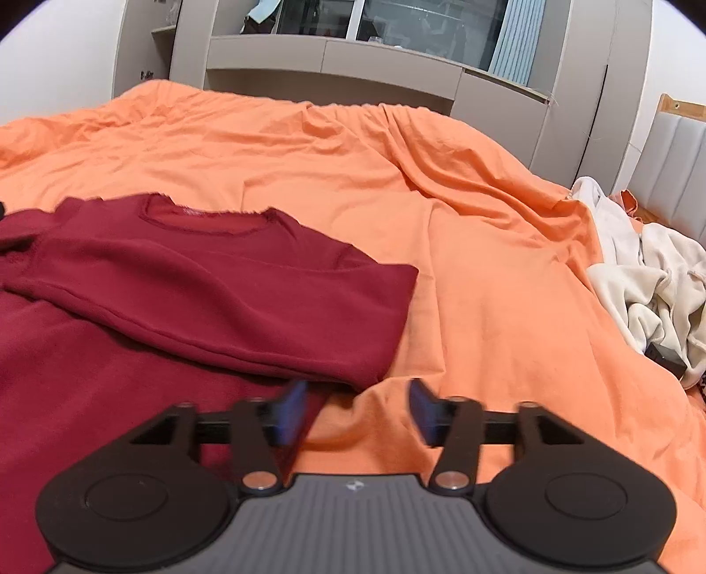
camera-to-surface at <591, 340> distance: 23 cm
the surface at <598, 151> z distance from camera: 123 cm
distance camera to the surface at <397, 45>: 177 cm
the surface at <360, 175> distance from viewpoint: 56 cm
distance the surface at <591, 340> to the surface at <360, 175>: 47 cm
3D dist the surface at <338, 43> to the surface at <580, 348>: 167 cm
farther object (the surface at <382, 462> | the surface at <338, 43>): The surface at <338, 43>
